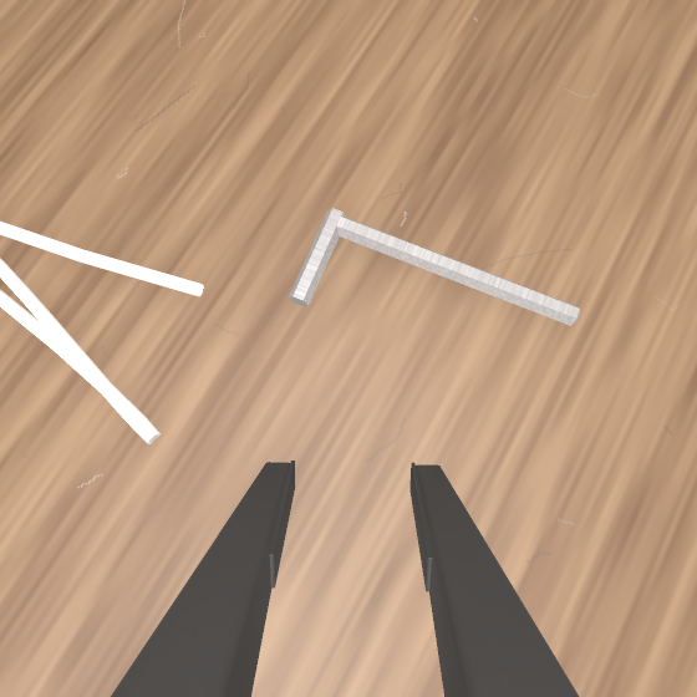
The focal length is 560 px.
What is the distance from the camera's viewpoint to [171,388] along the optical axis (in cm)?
13.9

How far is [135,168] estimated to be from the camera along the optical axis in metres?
0.153

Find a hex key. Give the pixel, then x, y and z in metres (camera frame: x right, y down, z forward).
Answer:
(420,259), at (0.018, -0.023, 0.144)

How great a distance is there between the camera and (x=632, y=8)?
0.170 metres

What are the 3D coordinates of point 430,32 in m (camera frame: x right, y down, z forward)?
(0.024, -0.093, 0.166)

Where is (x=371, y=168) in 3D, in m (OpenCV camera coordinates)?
(0.006, -0.049, 0.155)

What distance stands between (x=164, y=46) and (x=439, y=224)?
0.095m

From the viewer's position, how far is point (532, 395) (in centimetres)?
14.1

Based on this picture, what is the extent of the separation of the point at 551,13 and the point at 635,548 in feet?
0.498

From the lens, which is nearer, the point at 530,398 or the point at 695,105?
the point at 530,398

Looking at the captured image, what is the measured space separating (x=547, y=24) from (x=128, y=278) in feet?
0.464

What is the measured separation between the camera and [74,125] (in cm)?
15.5

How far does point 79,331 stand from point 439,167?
0.104m

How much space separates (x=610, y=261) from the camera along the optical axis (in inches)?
5.91

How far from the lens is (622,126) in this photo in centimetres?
16.0

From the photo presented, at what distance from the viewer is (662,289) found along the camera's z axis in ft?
0.488
